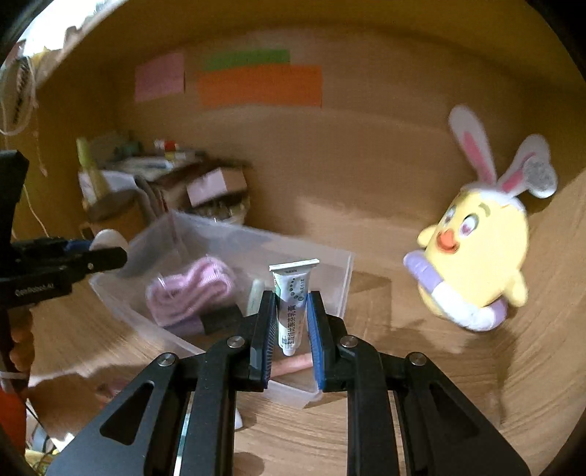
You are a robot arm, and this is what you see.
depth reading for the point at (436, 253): 9in
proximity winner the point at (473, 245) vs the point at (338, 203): the point at (473, 245)
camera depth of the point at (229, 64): 10in
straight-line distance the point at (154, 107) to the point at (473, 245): 22in
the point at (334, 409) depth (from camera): 7in
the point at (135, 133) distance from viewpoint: 15in
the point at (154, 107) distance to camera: 13in
